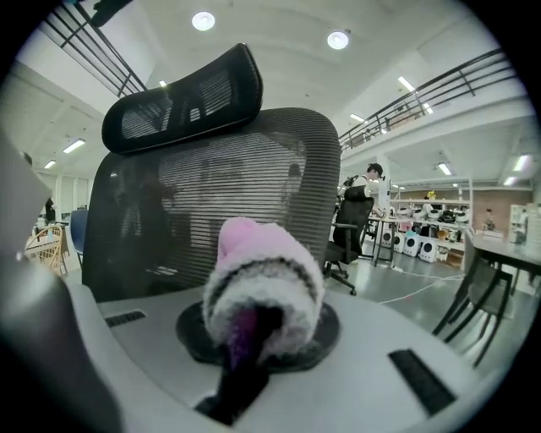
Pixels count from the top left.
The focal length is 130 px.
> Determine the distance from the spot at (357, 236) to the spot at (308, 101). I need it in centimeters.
626.3 cm or so.
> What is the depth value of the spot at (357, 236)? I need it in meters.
Around 1.049 m.
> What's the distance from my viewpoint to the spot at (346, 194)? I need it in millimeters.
It's 1367 mm away.
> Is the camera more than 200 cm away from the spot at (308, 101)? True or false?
true
